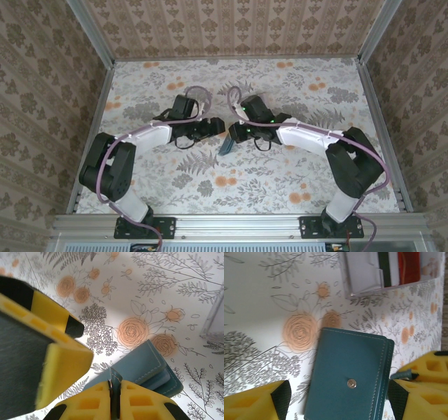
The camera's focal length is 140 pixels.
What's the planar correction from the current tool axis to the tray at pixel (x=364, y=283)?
0.032 meters to the right, 0.056 meters up.
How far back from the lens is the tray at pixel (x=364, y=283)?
Around 0.172 meters.
